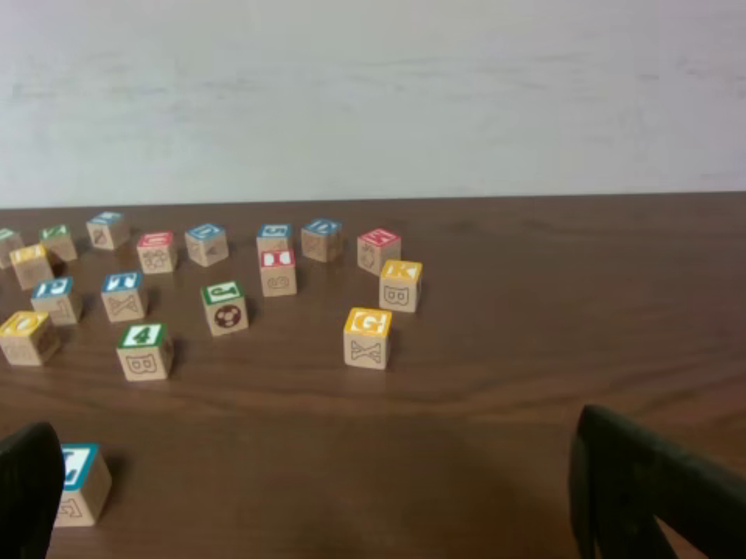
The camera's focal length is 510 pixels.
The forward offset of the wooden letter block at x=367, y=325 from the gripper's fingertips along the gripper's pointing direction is 9.1in.
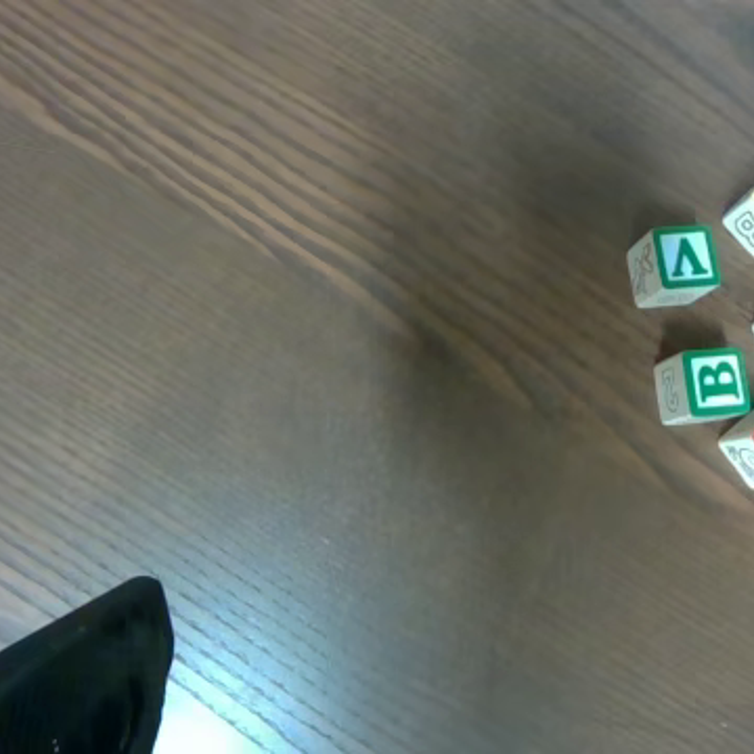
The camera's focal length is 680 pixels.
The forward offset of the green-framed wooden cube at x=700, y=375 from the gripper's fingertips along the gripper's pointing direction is 8.0in.
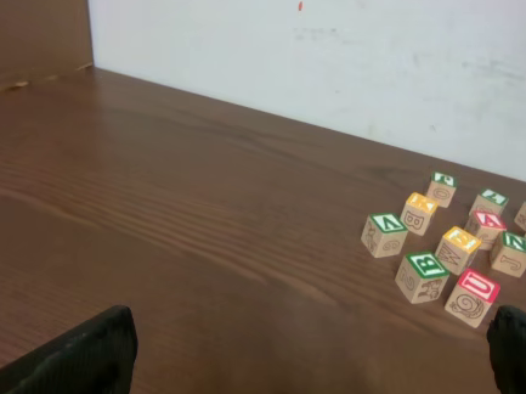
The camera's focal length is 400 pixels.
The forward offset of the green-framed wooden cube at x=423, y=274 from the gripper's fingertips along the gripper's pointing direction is 7.5in.
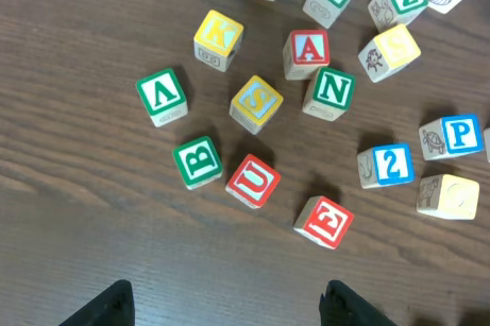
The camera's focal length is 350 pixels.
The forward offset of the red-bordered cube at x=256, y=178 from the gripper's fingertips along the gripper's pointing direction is 6.3in.
